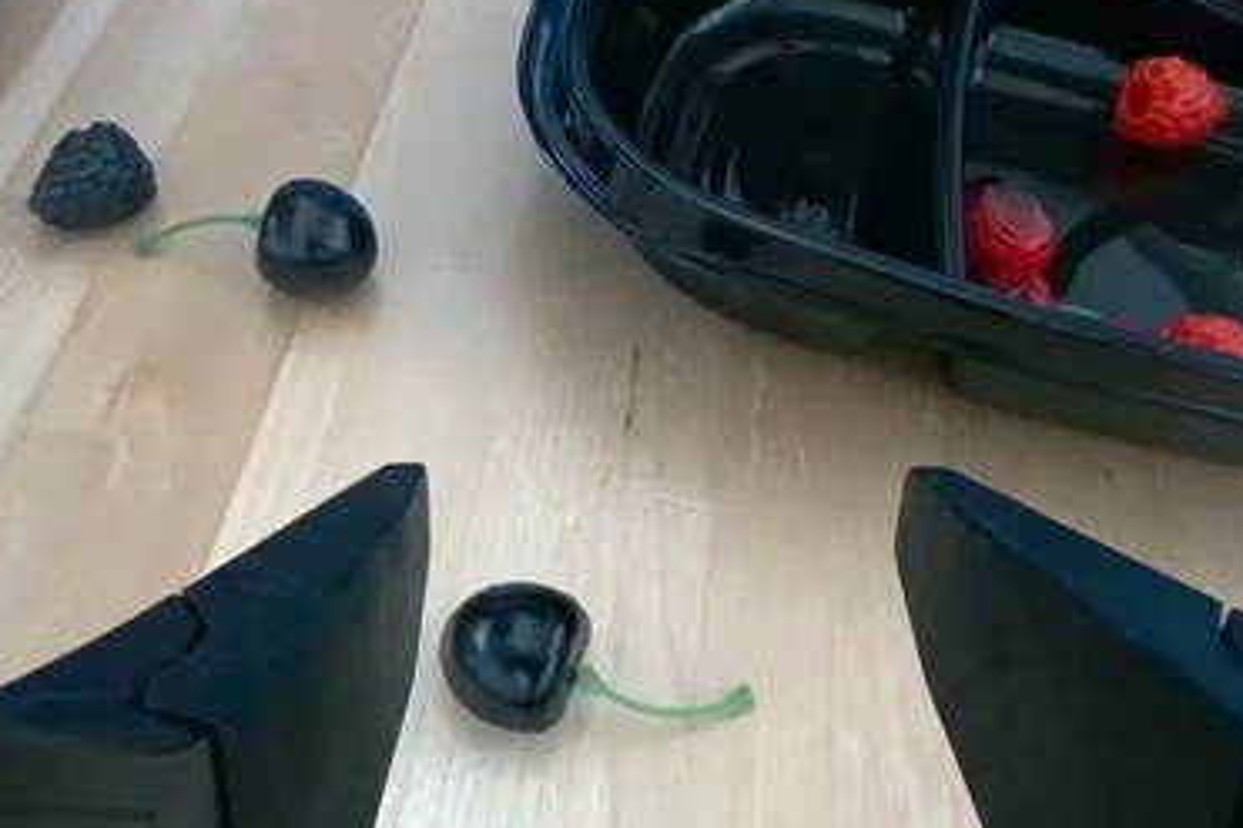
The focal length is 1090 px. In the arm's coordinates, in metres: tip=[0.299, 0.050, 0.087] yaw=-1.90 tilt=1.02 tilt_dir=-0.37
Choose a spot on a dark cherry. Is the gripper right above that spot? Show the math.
Dark cherry: pixel (514, 652)
Going straight down, the gripper lands at: (598, 789)
Gap right in the picture ≈ -0.015 m
Gap up in the picture ≈ 0.016 m
Picture right, in the arm's axes = (cos(yaw), sin(yaw)) = (cos(-1.90), sin(-1.90)) = (-0.323, -0.946)
Picture up, in the arm's axes = (-sin(yaw), cos(yaw)) = (0.946, -0.323)
Move = gap right × picture right + gap up × picture up = -0.015 × (-0.323, -0.946) + 0.016 × (0.946, -0.323) = (0.020, 0.009) m
Target = tip + move = (0.299, 0.050) + (0.020, 0.009) = (0.319, 0.059) m
Distance to move = √(0.020² + 0.009²) = 0.022 m
Lined up (within 0.02 m)? 0.022 ≥ 0.02, so no
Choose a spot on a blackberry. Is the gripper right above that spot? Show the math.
Blackberry: pixel (88, 175)
Going straight down, the gripper lands at: (598, 789)
Gap right in the picture ≈ -0.111 m
Gap up in the picture ≈ 0.122 m
Picture right, in the arm's axes = (cos(yaw), sin(yaw)) = (cos(-1.90), sin(-1.90)) = (-0.323, -0.946)
Picture up, in the arm's axes = (-sin(yaw), cos(yaw)) = (0.946, -0.323)
Move = gap right × picture right + gap up × picture up = -0.111 × (-0.323, -0.946) + 0.122 × (0.946, -0.323) = (0.151, 0.066) m
Target = tip + move = (0.299, 0.050) + (0.151, 0.066) = (0.450, 0.116) m
Distance to move = √(0.151² + 0.066²) = 0.165 m
Lined up (within 0.02 m)? 0.165 ≥ 0.02, so no
